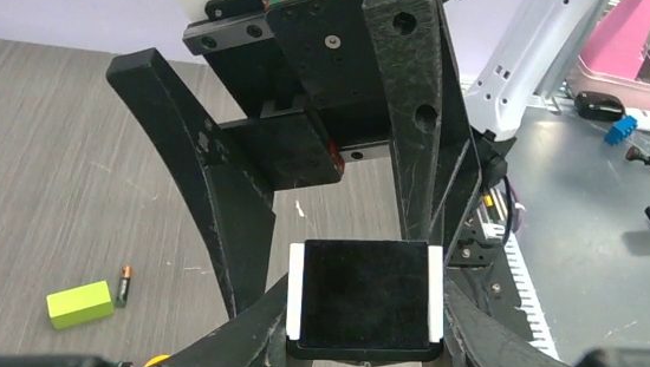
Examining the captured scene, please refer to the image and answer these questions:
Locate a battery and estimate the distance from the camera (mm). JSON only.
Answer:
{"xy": [124, 284], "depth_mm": 523}

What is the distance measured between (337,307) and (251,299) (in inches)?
5.21

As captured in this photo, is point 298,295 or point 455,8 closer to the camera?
point 298,295

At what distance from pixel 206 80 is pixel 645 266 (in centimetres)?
68.0

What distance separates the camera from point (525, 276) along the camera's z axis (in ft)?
1.983

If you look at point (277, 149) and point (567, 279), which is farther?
point (567, 279)

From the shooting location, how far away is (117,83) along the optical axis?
7.96 inches

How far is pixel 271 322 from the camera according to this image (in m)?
0.098

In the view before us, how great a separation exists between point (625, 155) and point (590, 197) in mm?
155

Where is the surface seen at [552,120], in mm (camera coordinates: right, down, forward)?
(394, -108, 856)

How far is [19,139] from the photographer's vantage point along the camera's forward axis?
648 mm

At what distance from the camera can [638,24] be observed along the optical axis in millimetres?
869

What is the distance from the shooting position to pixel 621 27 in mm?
870

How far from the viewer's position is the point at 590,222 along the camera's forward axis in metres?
0.689

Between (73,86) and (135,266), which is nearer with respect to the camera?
(135,266)

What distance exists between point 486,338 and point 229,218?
0.153 meters

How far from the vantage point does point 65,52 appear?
783mm

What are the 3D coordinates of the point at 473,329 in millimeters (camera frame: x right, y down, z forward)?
(27, 27, 90)

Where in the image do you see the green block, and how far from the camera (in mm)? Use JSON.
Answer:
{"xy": [79, 302], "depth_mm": 482}
